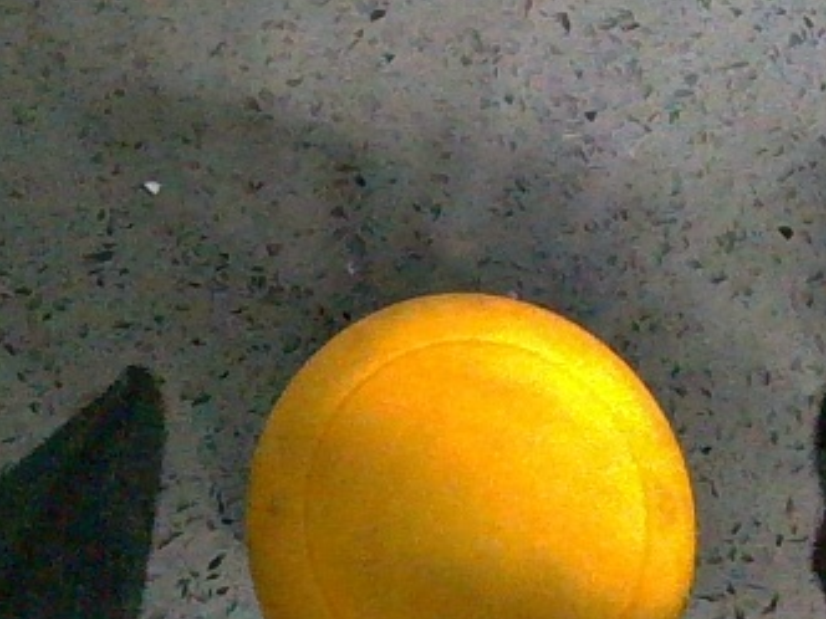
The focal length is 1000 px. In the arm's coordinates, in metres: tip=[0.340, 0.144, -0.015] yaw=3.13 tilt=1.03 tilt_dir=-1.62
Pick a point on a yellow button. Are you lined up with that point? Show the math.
Yellow button: at (473, 528)
Going straight down, the gripper lands at: (479, 404)
Error right in the picture ~ -0.003 m
Error up in the picture ~ -0.015 m
Picture right, in the arm's axes = (cos(yaw), sin(yaw)) = (cos(3.13), sin(3.13)) = (-1.000, 0.012)
Picture up, in the arm's axes = (-sin(yaw), cos(yaw)) = (-0.012, -1.000)
Move = error right * picture right + error up * picture up = -0.003 * (-1.000, 0.012) + (-0.015) * (-0.012, -1.000) = (0.003, 0.015) m
Goal = tip + move = (0.340, 0.144) + (0.003, 0.015) = (0.343, 0.159) m
Length of the move = sqrt(0.003**2 + 0.015**2) = 0.015 m
Lined up (within 0.02 m)? 0.015 < 0.02, so yes
